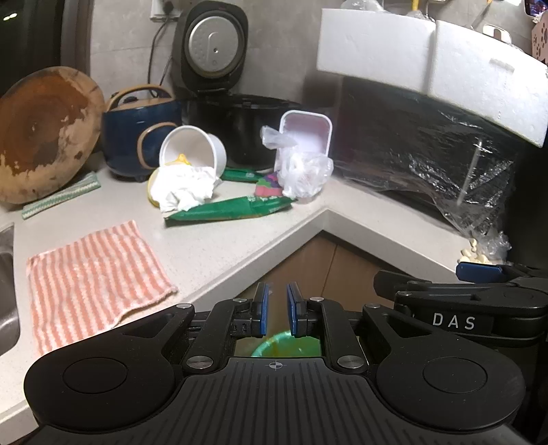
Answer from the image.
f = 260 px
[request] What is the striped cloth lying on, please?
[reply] The light-coloured countertop
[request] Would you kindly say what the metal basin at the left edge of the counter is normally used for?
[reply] It is normally used for washing dishes, food or hands.
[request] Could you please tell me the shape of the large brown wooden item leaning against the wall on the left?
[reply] It is round, like a flat disc.
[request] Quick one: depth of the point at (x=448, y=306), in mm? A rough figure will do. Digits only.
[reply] 117
